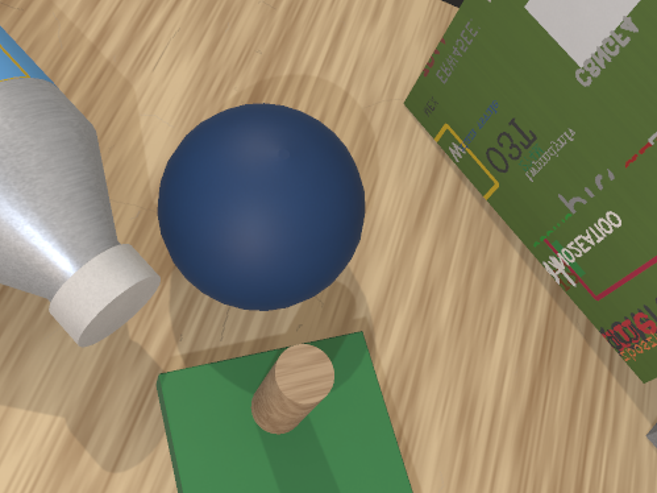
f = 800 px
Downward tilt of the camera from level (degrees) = 61
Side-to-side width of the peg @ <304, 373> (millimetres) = 17
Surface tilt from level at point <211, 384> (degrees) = 0
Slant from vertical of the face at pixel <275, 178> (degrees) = 78
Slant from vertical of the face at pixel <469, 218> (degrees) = 90
